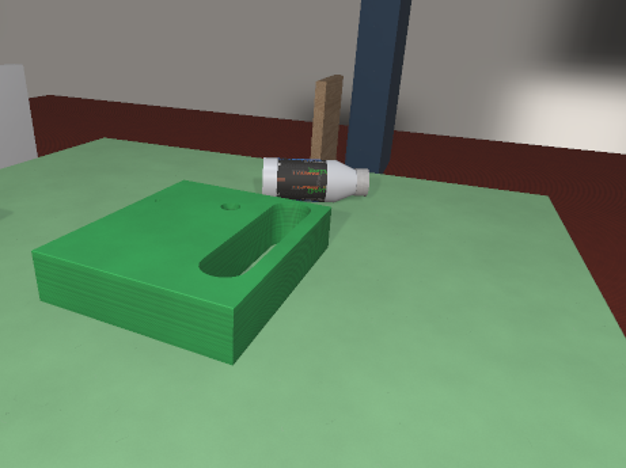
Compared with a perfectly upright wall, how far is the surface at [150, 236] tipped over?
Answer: Approximately 90°
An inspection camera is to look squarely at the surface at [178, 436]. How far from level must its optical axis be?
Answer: Approximately 90°
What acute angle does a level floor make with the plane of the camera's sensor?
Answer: Approximately 66°
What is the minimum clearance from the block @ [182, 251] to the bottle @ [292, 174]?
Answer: Approximately 64 millimeters
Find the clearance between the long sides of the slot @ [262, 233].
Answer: Approximately 33 millimeters
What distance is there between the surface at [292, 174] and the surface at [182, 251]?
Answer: Approximately 211 millimeters
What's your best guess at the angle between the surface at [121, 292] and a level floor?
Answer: Approximately 90°
